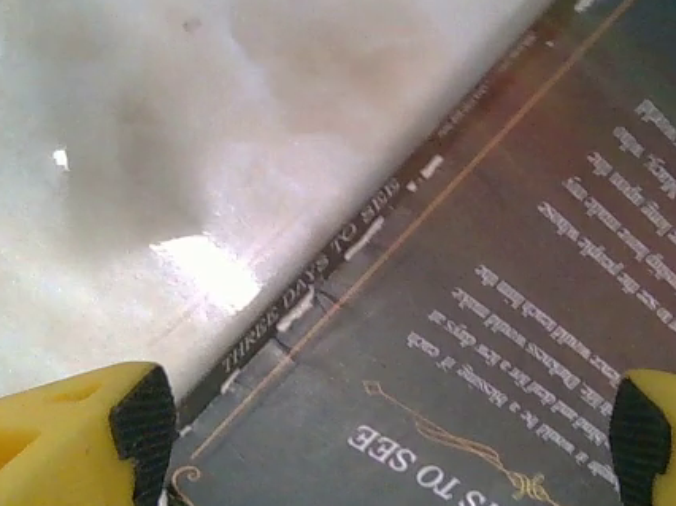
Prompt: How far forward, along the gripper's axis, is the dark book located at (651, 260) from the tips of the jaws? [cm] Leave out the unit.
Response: 3.9

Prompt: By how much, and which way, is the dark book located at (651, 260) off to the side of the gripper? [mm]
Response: 54 right

